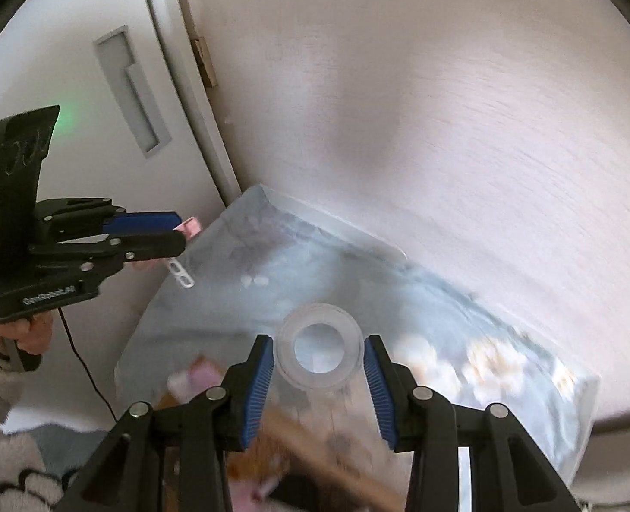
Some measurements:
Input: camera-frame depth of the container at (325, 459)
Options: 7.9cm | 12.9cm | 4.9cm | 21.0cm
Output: 21.0cm
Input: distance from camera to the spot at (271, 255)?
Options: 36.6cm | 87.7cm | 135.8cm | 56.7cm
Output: 36.6cm
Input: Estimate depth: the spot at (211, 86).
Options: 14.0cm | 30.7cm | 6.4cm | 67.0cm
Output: 30.7cm
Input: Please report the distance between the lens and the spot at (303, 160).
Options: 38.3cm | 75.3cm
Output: 38.3cm
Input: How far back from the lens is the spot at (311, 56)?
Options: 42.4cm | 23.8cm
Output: 23.8cm
